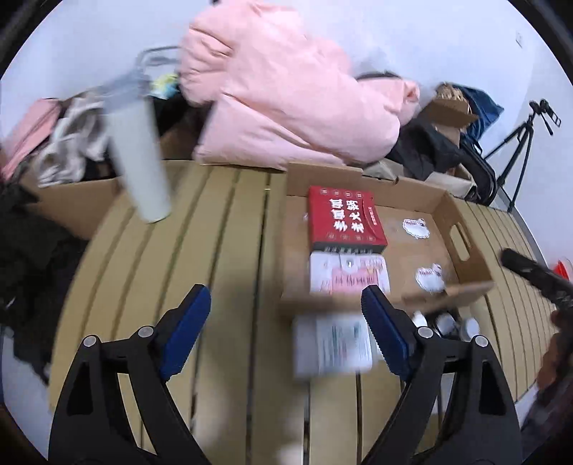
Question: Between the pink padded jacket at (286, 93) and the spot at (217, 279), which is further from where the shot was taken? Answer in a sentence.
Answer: In terms of distance to the camera, between the spot at (217, 279) and the pink padded jacket at (286, 93) the larger belongs to the pink padded jacket at (286, 93).

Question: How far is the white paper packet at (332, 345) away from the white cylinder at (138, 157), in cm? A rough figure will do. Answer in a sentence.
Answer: In the real scene, the white paper packet at (332, 345) and the white cylinder at (138, 157) are separated by 30 centimetres, point to point.

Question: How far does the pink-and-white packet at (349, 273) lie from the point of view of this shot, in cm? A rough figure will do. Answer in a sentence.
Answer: From the lens, the pink-and-white packet at (349, 273) is about 26 centimetres away.

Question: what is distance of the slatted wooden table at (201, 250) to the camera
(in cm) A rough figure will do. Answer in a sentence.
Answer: From where the picture was taken, the slatted wooden table at (201, 250) is about 28 centimetres away.

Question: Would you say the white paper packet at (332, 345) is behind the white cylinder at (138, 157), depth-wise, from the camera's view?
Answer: No.

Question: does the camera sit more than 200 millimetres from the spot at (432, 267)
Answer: Yes.

